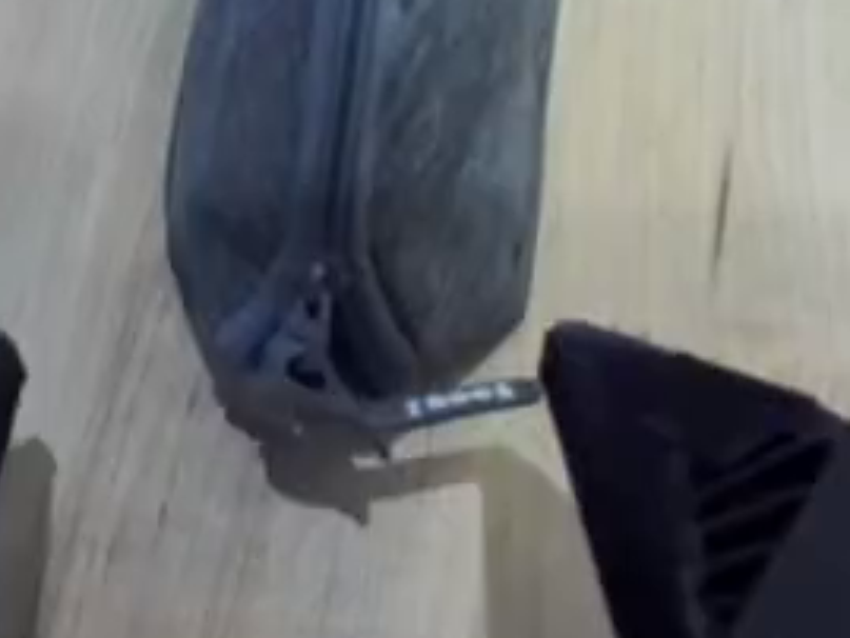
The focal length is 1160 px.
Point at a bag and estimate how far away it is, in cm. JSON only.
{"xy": [361, 115], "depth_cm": 19.8}
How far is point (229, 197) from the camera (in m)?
0.223
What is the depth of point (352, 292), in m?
0.207
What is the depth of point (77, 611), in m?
0.240
